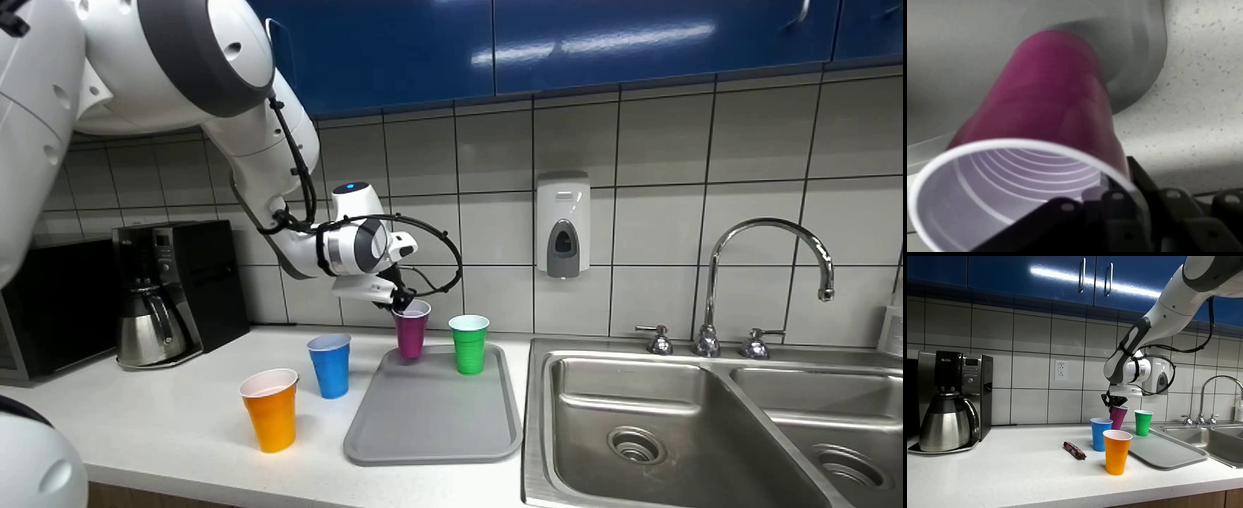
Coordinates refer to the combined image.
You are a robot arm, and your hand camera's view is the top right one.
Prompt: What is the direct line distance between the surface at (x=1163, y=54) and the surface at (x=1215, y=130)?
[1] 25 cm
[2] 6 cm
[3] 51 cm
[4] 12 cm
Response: [4]

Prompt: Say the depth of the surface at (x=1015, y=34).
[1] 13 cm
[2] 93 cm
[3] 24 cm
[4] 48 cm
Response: [3]

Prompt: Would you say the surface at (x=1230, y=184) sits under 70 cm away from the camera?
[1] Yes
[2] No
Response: [1]

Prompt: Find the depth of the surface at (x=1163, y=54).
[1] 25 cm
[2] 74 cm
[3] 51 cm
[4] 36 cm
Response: [1]

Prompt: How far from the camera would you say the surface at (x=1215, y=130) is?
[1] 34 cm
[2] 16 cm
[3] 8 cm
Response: [1]

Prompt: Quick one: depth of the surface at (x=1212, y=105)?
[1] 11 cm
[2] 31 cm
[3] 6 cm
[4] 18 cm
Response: [2]

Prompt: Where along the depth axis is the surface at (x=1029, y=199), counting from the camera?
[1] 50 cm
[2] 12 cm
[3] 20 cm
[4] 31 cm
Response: [3]

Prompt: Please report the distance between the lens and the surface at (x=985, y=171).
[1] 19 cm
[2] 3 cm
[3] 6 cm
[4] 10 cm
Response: [1]

